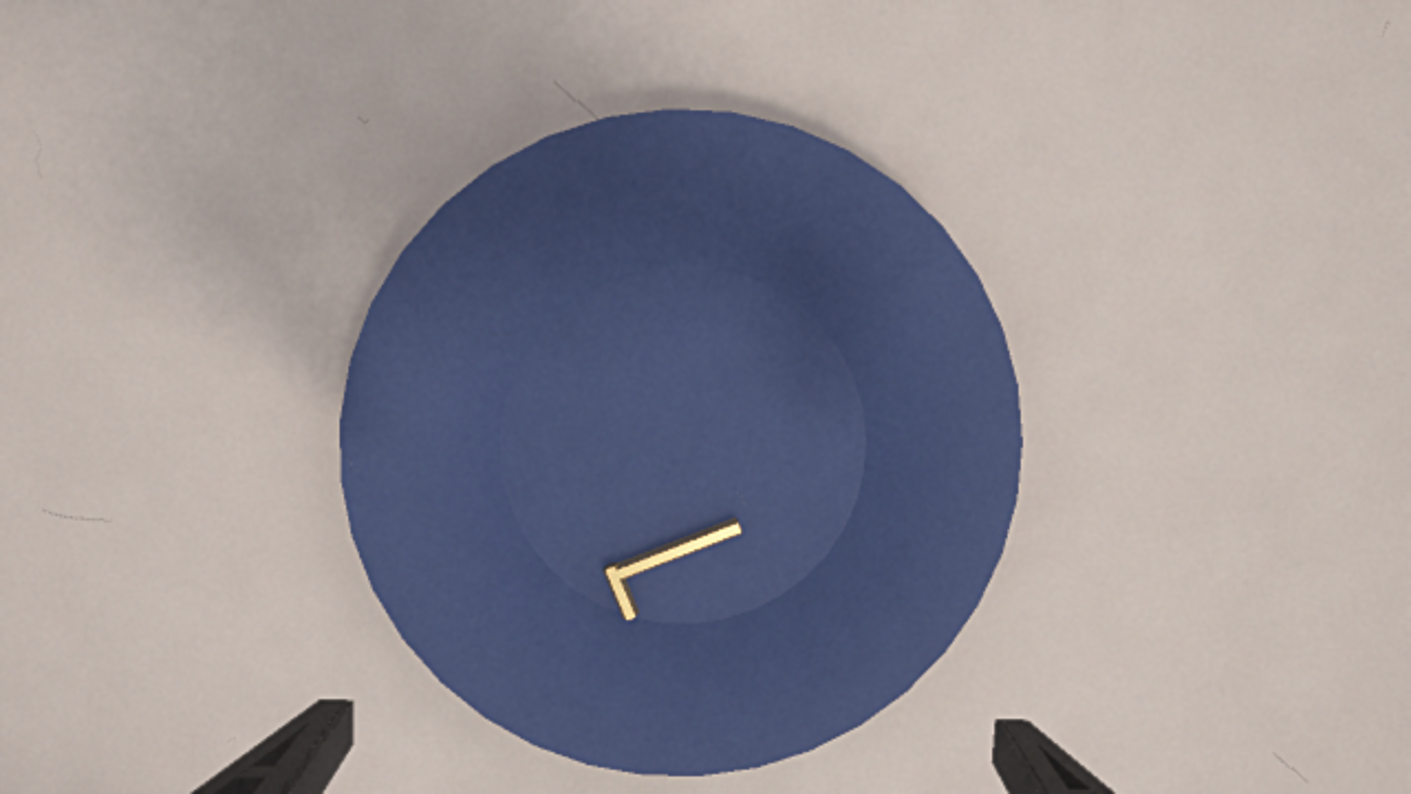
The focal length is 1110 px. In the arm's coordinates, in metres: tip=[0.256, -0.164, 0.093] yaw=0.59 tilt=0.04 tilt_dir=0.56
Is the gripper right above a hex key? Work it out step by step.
Hex key: at (662, 556)
Spot straight below the gripper: (666, 548)
Offset right in the picture ≈ -0.001 m
Offset up in the picture ≈ -0.002 m
Picture right, in the arm's axes = (cos(yaw), sin(yaw)) = (cos(0.59), sin(0.59)) = (0.831, 0.556)
Picture up, in the arm's axes = (-sin(yaw), cos(yaw)) = (-0.556, 0.831)
Move = offset right * picture right + offset up * picture up = -0.001 * (0.831, 0.556) + (-0.002) * (-0.556, 0.831) = (0.000, -0.002) m
Goal = tip + move = (0.256, -0.164) + (0.000, -0.002) = (0.256, -0.166) m
Distance to move = sqrt(0.000^2 + (-0.002)^2) = 0.002 m
Lined up (within 0.02 m)? 0.002 < 0.02, so yes
